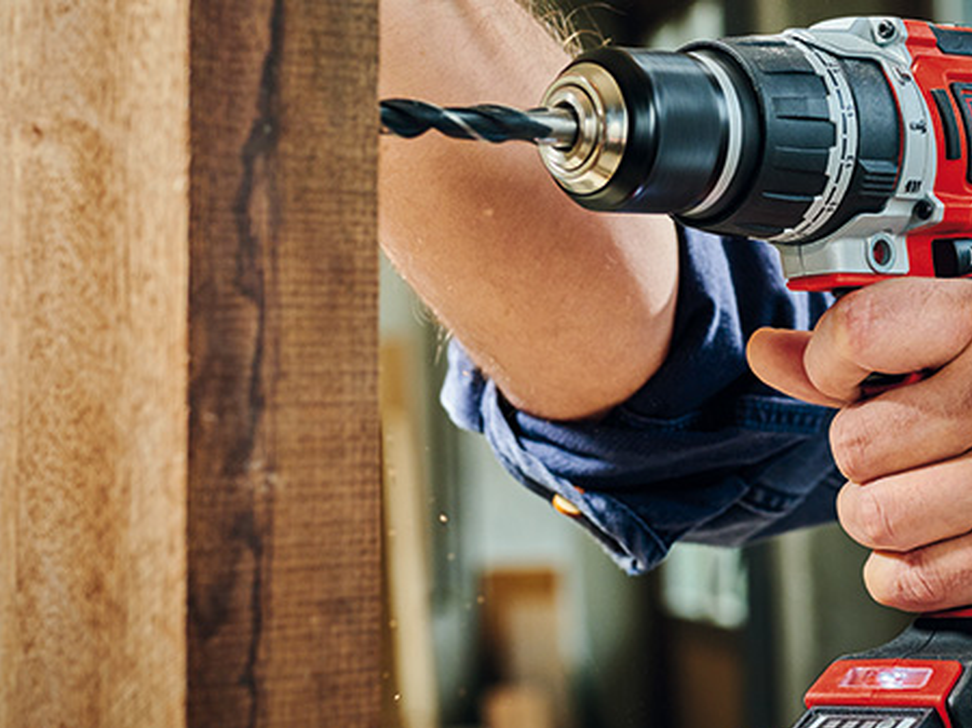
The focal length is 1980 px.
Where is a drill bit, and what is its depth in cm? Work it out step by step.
Pixel: (480, 122)
Edges: (381, 115), (577, 128)
Apparent span = √((577 - 381)² + (128 - 115)²) = 196 px
True span ≈ 4.2 cm
Depth = focal length × true span / apparent span = 1980 × 4.2 / 196 = 42.4 cm
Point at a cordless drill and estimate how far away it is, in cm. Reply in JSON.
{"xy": [843, 225], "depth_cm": 48.7}
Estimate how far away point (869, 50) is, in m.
0.486
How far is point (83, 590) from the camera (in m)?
0.359
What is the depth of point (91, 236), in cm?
35.6
